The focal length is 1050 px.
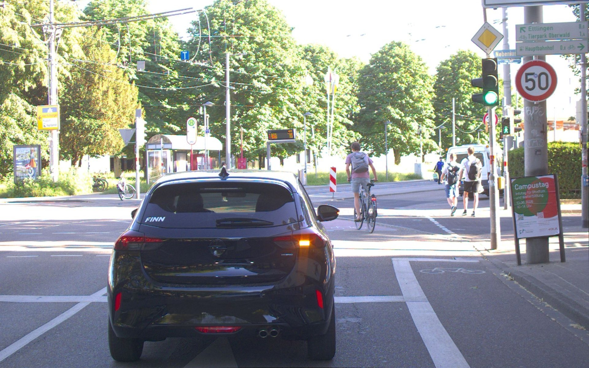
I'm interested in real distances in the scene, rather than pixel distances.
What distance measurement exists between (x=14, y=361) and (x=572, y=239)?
45.7ft

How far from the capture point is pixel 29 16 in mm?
56843

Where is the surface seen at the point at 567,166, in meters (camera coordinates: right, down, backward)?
(8.89, -0.43, -33.99)

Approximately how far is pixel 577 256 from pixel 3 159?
45756mm

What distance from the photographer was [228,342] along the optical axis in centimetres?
721

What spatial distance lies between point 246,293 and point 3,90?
5320 cm

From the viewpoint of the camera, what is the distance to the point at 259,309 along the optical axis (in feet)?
23.6

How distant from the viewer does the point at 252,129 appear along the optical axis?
6536cm

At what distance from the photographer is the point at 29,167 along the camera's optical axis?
2103 inches

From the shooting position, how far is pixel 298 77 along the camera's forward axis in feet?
237

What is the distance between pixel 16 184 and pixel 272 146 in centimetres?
2163

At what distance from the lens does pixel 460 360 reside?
805 centimetres

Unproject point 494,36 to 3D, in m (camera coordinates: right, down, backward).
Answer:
(3.43, -2.43, -17.86)

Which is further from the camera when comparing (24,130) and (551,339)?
(24,130)

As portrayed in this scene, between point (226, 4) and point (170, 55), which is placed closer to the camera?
point (226, 4)

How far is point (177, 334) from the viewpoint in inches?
283

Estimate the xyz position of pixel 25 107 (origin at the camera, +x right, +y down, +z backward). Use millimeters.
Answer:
(-14588, -3966, -57341)

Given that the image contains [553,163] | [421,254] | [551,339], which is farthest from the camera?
[553,163]

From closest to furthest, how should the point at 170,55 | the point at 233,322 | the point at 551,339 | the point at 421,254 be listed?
1. the point at 233,322
2. the point at 551,339
3. the point at 421,254
4. the point at 170,55

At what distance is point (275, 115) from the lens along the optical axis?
2885 inches

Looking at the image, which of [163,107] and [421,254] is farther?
[163,107]

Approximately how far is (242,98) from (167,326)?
66.3 m

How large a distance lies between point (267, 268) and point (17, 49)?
169 ft
